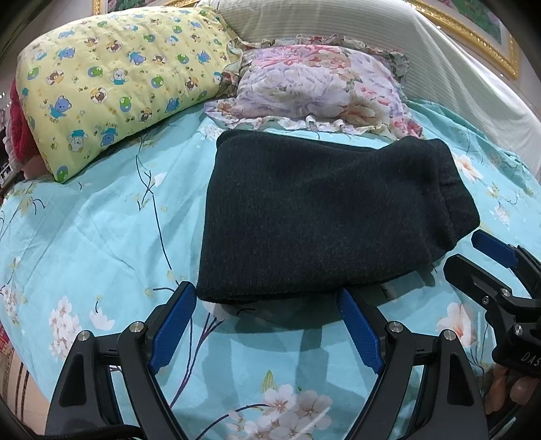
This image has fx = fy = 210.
1. Is the bed @ (101,220) or is pixel (253,328) the farther one from the camera?
the bed @ (101,220)
2. Camera distance of pixel (311,379) (centimetres)?
about 10.1 cm
3. Do you think pixel (351,135) or pixel (368,381) is closer to the camera?
pixel (368,381)
4. how about pixel (260,271), is it farther than 5 cm from the camera
Yes or no?
yes
5. Depth reading at pixel (365,347) (centimetres)?
about 7.2 cm
6. Estimate depth: pixel (162,148). In centimetres, please.
about 29.6 cm
